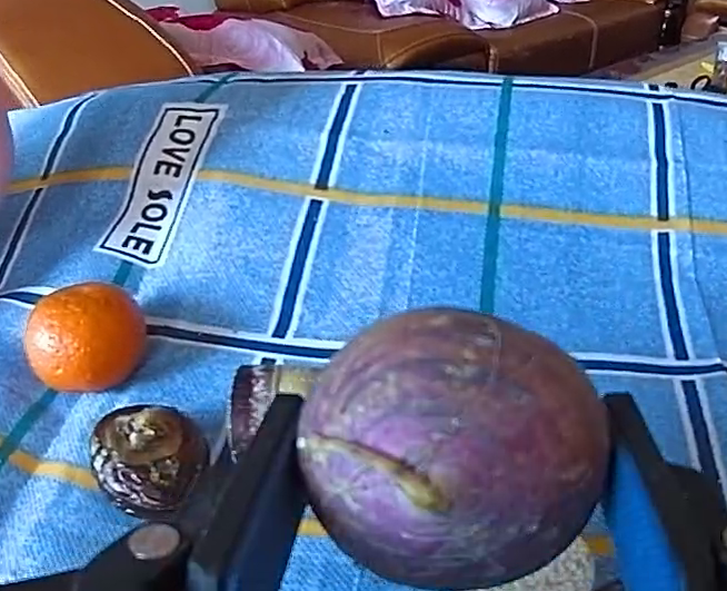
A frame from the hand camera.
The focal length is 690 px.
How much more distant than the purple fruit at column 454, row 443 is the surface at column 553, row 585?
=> 56 millimetres
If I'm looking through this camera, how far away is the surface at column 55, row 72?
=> 889 millimetres
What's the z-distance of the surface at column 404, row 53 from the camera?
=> 1839 millimetres
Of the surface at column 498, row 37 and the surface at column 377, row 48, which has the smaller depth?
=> the surface at column 377, row 48
